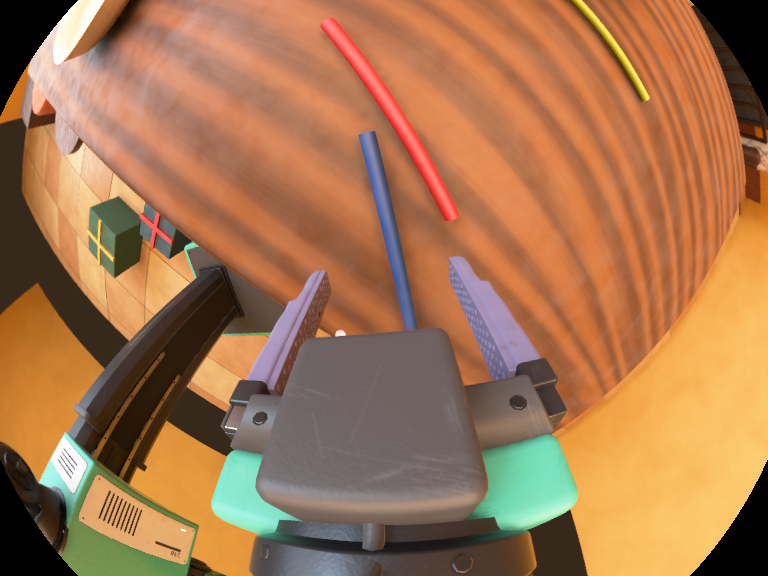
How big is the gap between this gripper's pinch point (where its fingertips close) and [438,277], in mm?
61

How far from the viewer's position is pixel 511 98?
0.448ft

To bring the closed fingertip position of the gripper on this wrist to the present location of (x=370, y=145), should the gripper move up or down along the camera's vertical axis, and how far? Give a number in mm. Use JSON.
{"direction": "up", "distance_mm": 86}

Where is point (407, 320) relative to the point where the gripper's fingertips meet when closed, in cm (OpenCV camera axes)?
(1.8, 3.7, 5.0)

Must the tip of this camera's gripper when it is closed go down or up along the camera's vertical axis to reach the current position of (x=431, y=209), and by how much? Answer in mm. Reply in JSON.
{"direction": "up", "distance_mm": 50}

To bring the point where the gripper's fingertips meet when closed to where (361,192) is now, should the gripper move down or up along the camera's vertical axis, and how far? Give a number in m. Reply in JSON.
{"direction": "up", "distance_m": 0.062}

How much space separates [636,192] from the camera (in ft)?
0.52

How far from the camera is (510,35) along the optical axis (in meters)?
0.11

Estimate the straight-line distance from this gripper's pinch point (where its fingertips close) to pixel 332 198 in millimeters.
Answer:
72

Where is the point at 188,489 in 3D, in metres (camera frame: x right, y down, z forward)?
(-2.150, 2.216, 1.541)

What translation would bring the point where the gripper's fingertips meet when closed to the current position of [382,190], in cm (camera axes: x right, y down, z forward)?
(-0.4, -5.8, -0.2)

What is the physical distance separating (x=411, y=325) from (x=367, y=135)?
158mm

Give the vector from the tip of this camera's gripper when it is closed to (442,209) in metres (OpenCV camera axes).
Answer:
(0.039, -0.048, 0.005)

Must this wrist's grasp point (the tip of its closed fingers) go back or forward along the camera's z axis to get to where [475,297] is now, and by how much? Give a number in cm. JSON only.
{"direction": "back", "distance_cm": 5.3}

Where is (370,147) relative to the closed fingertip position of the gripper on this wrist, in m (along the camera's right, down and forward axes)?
(-0.012, -0.085, -0.017)

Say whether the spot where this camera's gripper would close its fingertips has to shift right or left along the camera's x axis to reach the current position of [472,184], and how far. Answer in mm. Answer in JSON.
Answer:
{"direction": "right", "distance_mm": 64}

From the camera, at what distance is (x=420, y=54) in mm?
124

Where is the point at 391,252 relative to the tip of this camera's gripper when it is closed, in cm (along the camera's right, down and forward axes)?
(0.3, -1.8, 2.1)
